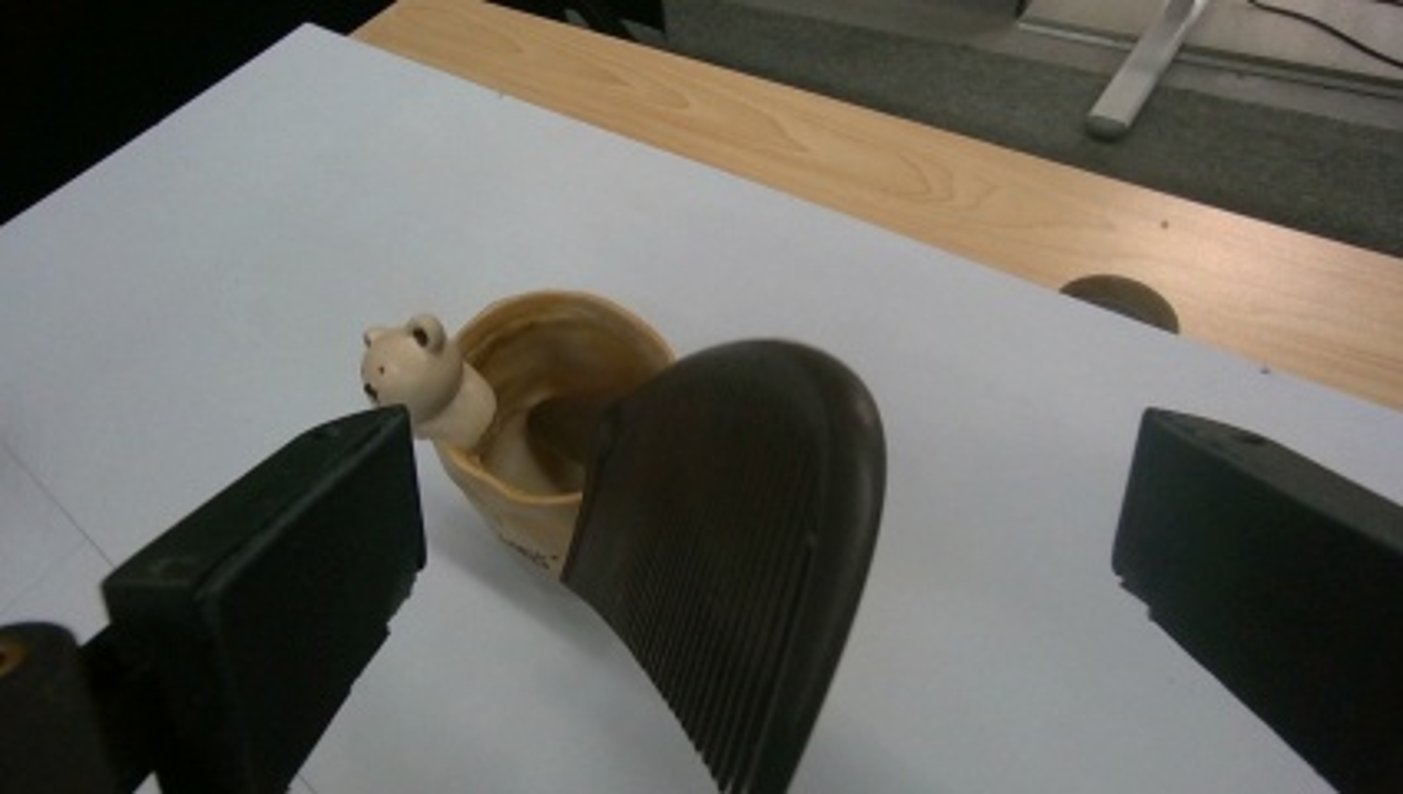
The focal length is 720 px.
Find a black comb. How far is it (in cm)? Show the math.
Location: (723, 544)
Edges: (679, 720), (771, 341)
Span in pixels = √((771 - 679)² + (720 - 341)²) = 390 px
Physical span ≈ 5.0 cm
Distance = focal length · physical span / span in pixels = 720 · 5.0 / 390 = 9.2 cm
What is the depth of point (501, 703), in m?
0.232
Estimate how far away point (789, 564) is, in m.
0.076
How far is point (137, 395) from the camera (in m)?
0.330
